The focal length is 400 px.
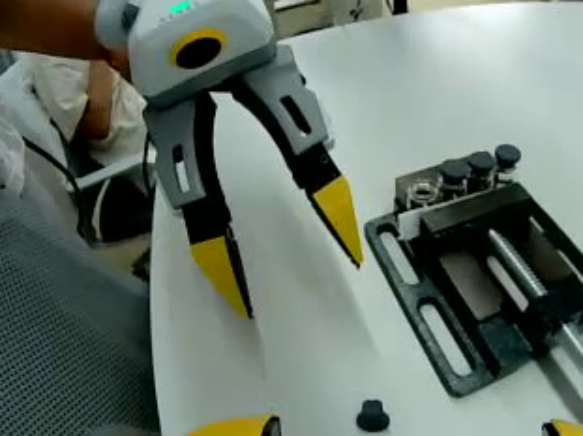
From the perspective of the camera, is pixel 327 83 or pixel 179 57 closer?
pixel 179 57

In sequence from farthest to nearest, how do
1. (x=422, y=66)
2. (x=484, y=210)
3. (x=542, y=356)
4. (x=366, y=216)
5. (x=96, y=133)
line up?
1. (x=96, y=133)
2. (x=422, y=66)
3. (x=366, y=216)
4. (x=484, y=210)
5. (x=542, y=356)

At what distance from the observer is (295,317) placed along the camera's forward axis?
0.883 feet

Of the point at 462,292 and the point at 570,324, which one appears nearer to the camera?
the point at 570,324

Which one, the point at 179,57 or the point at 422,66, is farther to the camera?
the point at 422,66

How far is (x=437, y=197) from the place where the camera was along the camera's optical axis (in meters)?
0.247

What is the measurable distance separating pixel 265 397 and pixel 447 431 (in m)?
0.112

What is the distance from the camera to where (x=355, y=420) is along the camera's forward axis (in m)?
0.208

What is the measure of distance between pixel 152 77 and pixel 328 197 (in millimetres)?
114

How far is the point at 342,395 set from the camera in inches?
8.71

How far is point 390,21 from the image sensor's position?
2.154ft

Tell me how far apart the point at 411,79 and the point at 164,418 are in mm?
459

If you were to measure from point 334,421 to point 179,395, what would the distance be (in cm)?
10.9

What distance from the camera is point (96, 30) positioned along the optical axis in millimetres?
168

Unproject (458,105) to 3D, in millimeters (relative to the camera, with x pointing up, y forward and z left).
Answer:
(131, 409, -184)

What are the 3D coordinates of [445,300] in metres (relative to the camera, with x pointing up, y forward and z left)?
(-0.054, 0.238, -0.098)

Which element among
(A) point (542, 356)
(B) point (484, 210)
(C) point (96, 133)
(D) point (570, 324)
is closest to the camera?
(D) point (570, 324)

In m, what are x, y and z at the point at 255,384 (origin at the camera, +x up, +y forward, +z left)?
(-0.106, 0.240, 0.027)

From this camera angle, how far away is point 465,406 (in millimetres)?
193

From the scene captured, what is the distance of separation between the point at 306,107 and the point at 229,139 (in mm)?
257

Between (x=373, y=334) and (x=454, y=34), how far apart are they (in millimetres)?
544

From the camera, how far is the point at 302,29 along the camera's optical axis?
7.991 ft

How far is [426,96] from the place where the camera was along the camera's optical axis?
1.431 feet
